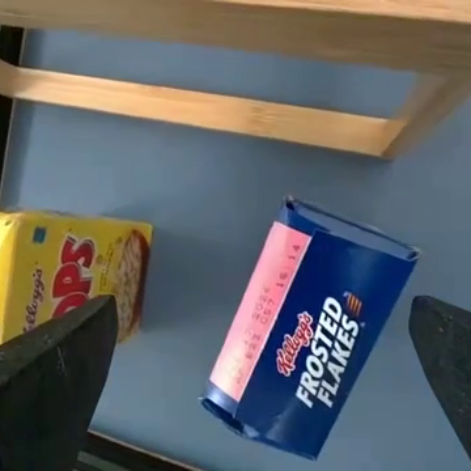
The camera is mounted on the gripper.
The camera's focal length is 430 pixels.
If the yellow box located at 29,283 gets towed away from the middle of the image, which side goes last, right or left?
Right.

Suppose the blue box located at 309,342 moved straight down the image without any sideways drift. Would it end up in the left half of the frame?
No.

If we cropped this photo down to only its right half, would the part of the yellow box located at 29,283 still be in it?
No.

